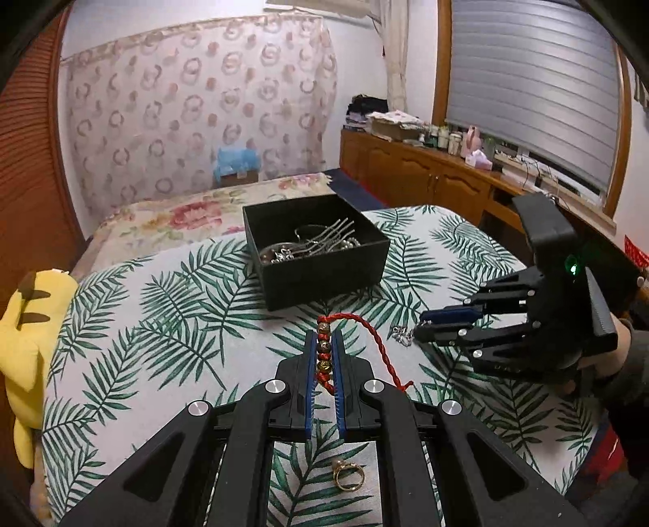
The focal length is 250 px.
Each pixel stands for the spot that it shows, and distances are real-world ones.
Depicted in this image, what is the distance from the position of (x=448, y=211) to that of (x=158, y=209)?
4.189 ft

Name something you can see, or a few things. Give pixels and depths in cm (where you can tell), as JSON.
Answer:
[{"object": "black box", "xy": [325, 280], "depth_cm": 23.3}, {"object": "leaf-print table", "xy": [170, 324], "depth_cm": 20.9}, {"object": "wooden cabinet", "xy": [426, 178], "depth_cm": 141.0}, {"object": "gold ring", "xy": [348, 476]}, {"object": "silver chain", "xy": [401, 334]}, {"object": "red braided bracelet", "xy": [377, 340]}]

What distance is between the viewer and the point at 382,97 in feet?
6.247

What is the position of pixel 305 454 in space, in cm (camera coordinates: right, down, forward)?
(-1.3, 11.9, 13.5)

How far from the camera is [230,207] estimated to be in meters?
1.082

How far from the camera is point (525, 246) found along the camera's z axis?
1.070 meters

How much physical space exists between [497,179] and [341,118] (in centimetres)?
154.5

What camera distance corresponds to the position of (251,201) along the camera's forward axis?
114.0 cm

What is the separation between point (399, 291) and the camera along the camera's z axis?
26.3 cm

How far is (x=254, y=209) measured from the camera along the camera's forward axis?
0.287 meters

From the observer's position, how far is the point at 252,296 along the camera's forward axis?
248mm

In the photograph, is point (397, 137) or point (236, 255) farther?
point (397, 137)

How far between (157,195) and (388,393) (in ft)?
7.224

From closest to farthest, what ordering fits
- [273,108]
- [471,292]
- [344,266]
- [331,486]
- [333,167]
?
[331,486], [344,266], [471,292], [273,108], [333,167]

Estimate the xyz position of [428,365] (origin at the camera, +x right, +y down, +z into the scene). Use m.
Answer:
(0.090, 0.078, 0.192)

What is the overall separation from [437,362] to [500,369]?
6.8cm

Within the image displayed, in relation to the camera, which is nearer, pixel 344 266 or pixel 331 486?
pixel 331 486

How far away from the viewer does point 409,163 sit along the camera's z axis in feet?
4.891
